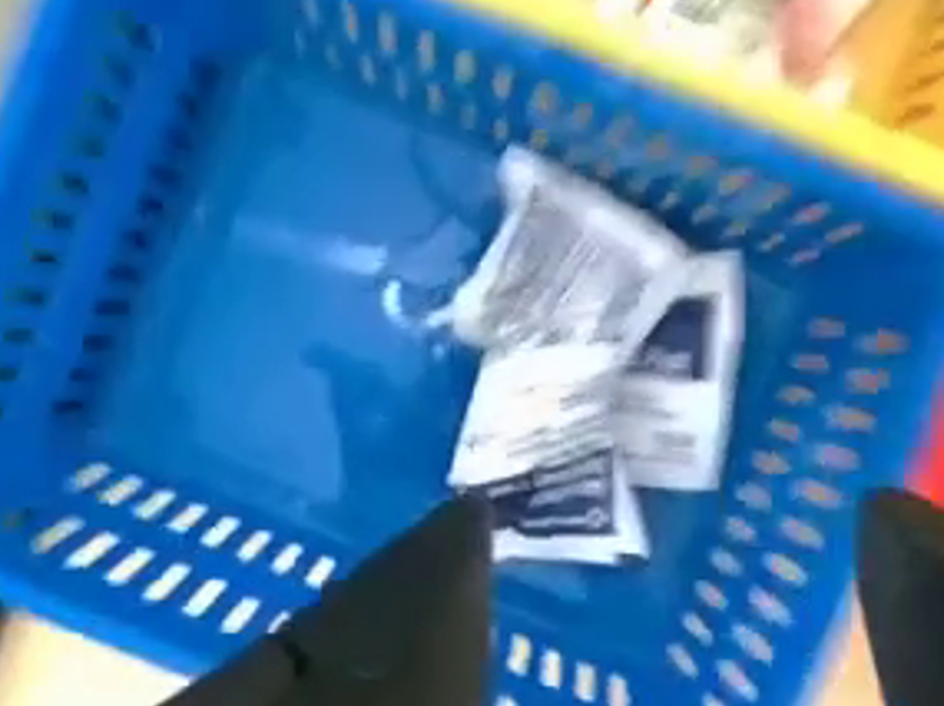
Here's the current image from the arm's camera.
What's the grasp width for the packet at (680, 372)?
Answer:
Approximately 2.0 centimeters
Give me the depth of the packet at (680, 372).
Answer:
Approximately 20.8 centimeters
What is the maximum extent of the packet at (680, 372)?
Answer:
Approximately 4.6 centimeters
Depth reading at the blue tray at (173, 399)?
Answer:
Approximately 21.3 centimeters
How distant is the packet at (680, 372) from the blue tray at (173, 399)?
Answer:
Approximately 10.1 centimeters
